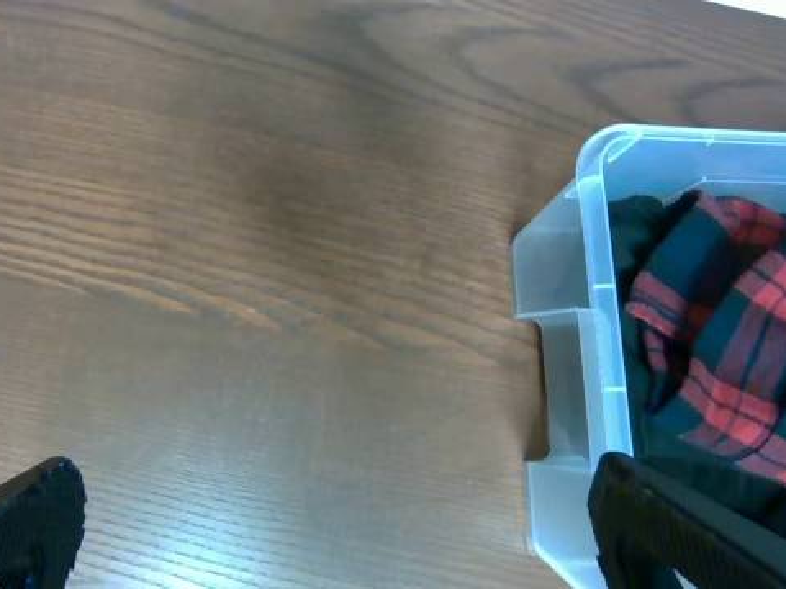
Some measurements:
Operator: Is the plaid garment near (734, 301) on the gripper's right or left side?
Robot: right
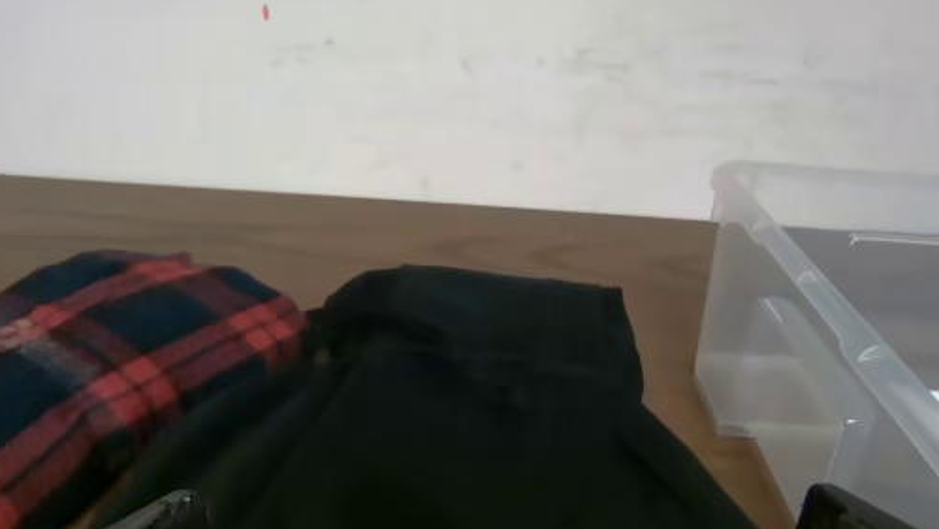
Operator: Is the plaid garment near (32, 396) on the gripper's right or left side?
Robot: left
